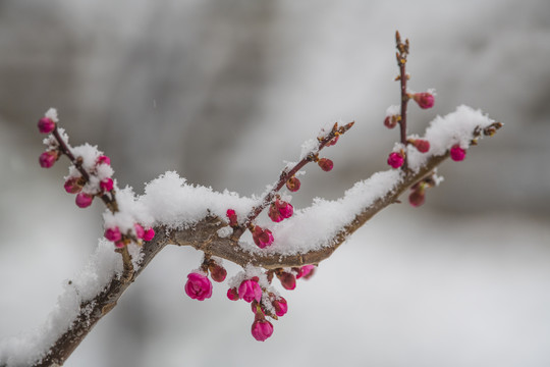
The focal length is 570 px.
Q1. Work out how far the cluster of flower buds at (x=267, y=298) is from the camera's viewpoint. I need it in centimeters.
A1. I'd say 22.8 cm.

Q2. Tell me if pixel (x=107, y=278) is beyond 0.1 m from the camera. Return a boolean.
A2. True

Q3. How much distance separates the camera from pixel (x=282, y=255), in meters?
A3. Looks like 0.216 m.

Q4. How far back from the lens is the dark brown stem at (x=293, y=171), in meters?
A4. Close to 0.217 m.

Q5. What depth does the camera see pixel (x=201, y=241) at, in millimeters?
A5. 225 mm.

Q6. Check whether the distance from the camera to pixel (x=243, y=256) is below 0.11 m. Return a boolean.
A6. False

